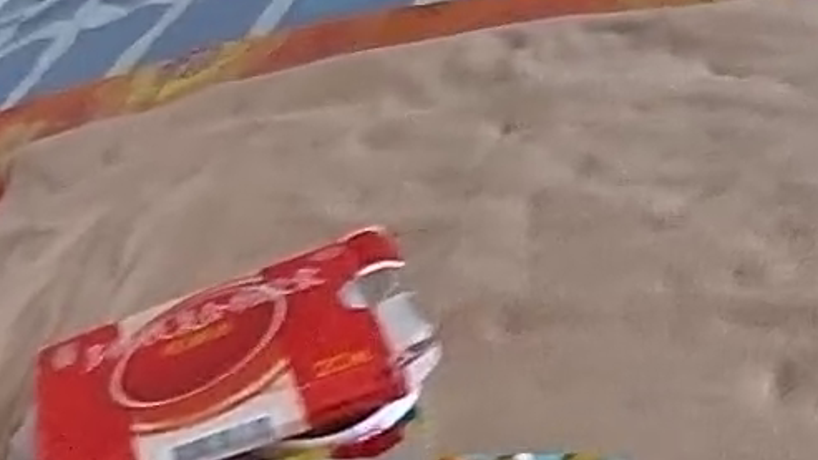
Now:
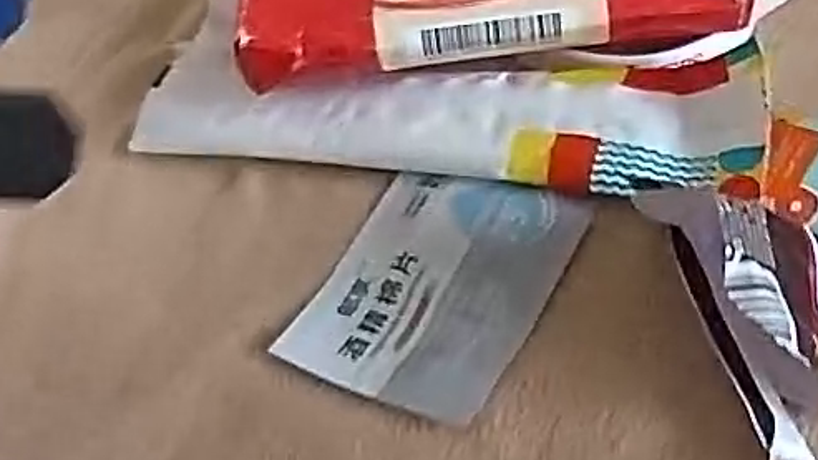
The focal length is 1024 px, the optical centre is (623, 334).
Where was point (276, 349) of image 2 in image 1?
out of view
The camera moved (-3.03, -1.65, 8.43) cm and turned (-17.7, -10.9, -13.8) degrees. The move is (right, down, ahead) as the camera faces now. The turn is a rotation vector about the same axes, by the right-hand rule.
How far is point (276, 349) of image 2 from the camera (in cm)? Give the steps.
Same point in image 1: out of view, so can't triangulate
Depth ≈ 24.5 cm
